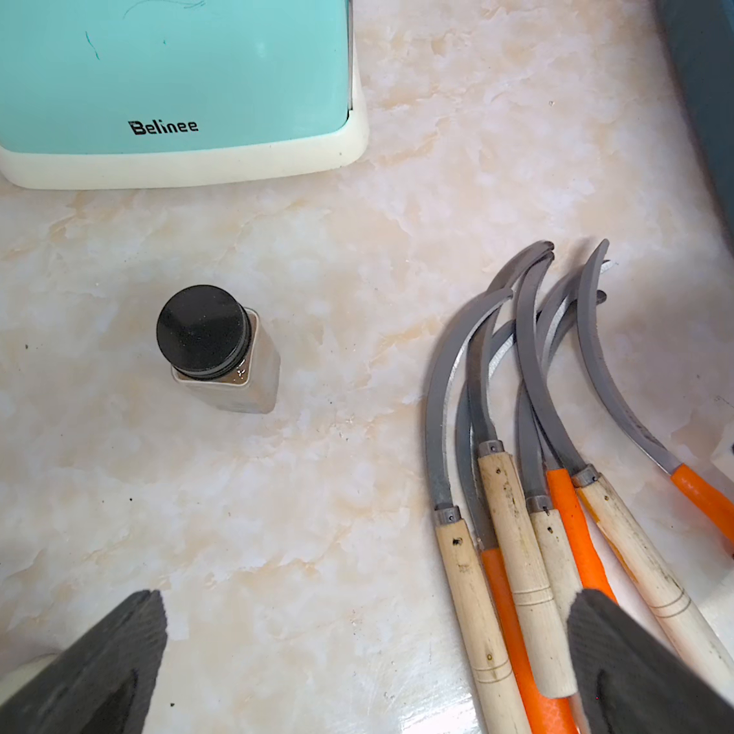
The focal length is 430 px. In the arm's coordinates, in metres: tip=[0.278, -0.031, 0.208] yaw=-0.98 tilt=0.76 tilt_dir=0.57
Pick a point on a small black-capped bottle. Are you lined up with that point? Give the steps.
Small black-capped bottle: at (216, 350)
Spot straight below the gripper: (355, 545)
Offset right in the image ~ -0.067 m
Offset up in the image ~ 0.089 m
Image right, in the arm's axes = (cos(yaw), sin(yaw)) = (cos(-0.98), sin(-0.98)) = (0.557, -0.830)
Image up, in the arm's axes = (-sin(yaw), cos(yaw)) = (0.830, 0.557)
Move = offset right * image right + offset up * image up = -0.067 * (0.557, -0.830) + 0.089 * (0.830, 0.557) = (0.037, 0.105) m
New position = tip + move = (0.278, -0.031) + (0.037, 0.105) = (0.315, 0.074) m
Length of the move = sqrt(0.037**2 + 0.105**2) = 0.111 m
Lined up (within 0.02 m)? 0.111 >= 0.02, so no
